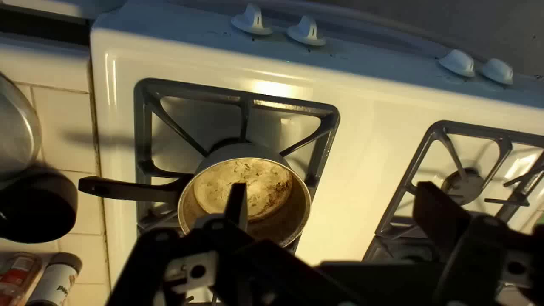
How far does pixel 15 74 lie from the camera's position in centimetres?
34.0

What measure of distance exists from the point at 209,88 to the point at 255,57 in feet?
0.223

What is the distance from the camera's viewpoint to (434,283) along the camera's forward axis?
0.088 metres

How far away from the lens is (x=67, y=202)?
38.0cm

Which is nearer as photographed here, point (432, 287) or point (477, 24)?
point (432, 287)

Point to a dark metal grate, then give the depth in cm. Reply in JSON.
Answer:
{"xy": [293, 106], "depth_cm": 41.0}

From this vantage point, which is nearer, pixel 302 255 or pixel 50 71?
pixel 50 71

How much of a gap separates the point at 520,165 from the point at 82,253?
73.3cm

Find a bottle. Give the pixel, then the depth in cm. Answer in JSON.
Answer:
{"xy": [53, 282], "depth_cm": 43.7}

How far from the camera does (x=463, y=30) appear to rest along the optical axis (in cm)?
51.5

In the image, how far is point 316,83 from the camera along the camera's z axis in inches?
15.62

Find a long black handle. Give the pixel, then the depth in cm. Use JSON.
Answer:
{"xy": [132, 189], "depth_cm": 34.3}

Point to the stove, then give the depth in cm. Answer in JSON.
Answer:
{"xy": [352, 161], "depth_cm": 47.3}

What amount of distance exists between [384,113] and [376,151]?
0.205ft

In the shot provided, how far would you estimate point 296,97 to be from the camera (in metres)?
0.403

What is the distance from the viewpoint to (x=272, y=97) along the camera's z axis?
15.76 inches

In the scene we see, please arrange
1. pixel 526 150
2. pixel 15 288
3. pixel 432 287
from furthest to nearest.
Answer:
1. pixel 526 150
2. pixel 15 288
3. pixel 432 287

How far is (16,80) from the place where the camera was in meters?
0.343

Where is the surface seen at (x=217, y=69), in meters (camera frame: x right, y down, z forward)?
(-0.068, -0.102, 0.372)

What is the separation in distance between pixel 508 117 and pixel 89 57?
575 mm

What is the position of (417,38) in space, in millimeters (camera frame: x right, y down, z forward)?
(227, -187, 496)
